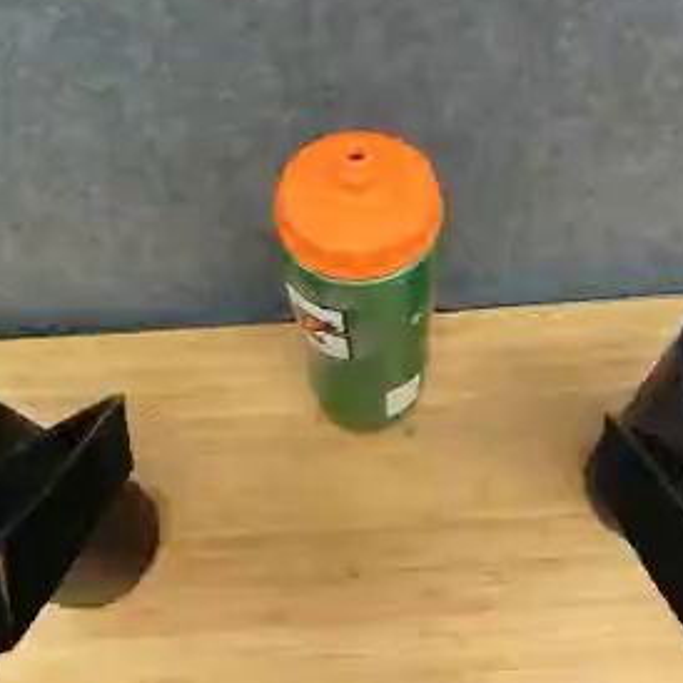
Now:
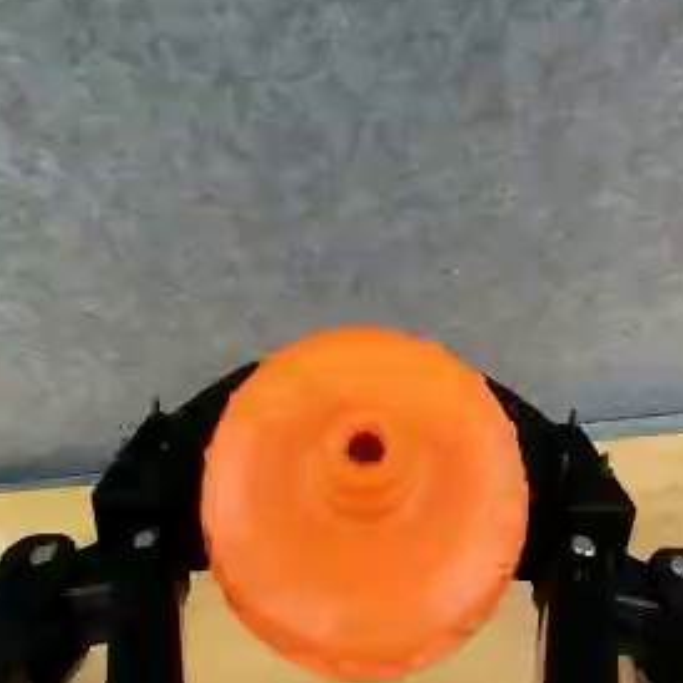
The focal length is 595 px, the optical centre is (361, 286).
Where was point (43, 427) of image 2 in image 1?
[94, 270]
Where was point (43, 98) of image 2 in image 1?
out of view
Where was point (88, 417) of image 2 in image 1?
[133, 261]
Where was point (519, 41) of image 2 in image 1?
out of view
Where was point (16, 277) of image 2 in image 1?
[97, 98]
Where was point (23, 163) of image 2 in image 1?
out of view
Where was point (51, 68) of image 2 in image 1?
out of view
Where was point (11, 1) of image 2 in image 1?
out of view
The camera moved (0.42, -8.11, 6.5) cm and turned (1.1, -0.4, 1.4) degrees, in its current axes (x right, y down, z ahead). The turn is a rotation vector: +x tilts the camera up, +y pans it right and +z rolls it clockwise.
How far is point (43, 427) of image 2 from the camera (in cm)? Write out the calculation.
In image 1: (94, 270)
Lens distortion: small
Corrected for the turn = (94, 270) rotated by (-1.1, 0.4, -1.4) degrees = (99, 288)
Disparity in y = 288 - 427 = -139 px
Pixels from centre = 288 - 286 = 2 px
Depth = (focal length * move down - pixels from centre * move ahead) / disparity = (595 * (-8.11) - 2 * 6.5) / (-139) = (-4825.45 - 13) / (-139) = -4838.45 / (-139) = 34.8 cm
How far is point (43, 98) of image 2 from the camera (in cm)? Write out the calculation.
In image 1: out of view, so can't triangulate
Depth by eye ≈ 16.7 cm
